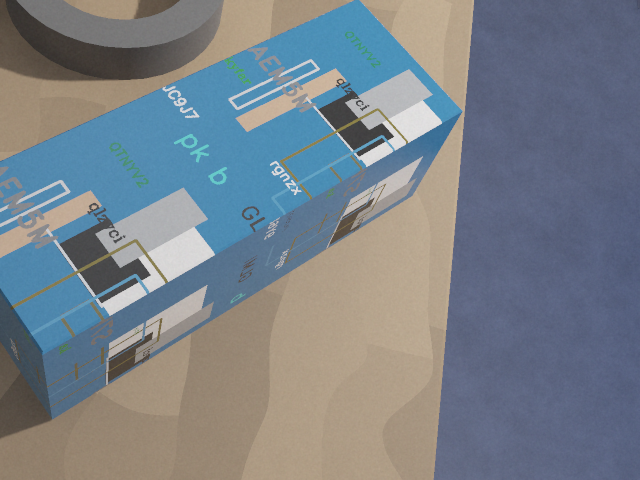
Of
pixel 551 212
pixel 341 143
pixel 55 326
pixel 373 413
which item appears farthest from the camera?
pixel 551 212

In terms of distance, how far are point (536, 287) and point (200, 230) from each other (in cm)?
132.7

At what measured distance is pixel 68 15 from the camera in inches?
16.13

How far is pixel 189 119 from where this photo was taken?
337 millimetres

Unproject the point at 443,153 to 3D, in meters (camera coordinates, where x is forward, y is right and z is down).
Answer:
(0.451, 0.065, -0.046)

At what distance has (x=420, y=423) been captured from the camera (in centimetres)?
37.5

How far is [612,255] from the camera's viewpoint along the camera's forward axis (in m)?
1.638

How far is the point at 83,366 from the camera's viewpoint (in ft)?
1.033

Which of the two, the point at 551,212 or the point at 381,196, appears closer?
the point at 381,196

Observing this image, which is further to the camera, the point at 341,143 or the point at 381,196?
the point at 381,196

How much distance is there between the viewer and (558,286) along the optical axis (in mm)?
1575

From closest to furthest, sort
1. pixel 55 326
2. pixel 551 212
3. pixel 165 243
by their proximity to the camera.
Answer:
pixel 55 326 → pixel 165 243 → pixel 551 212

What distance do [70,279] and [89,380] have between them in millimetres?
56

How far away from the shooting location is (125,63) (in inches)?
16.44

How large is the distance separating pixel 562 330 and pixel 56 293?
135.4 centimetres

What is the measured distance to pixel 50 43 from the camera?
1.355 ft

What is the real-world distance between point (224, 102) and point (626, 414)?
4.317 feet

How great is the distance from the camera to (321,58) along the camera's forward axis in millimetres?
368

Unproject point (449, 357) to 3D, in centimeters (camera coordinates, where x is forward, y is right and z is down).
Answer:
(145.5, 22.0, 19.9)

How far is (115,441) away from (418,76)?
7.85 inches

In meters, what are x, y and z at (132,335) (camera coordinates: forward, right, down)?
(0.323, -0.071, 0.036)

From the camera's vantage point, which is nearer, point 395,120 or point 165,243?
point 165,243

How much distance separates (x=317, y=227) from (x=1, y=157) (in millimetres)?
150
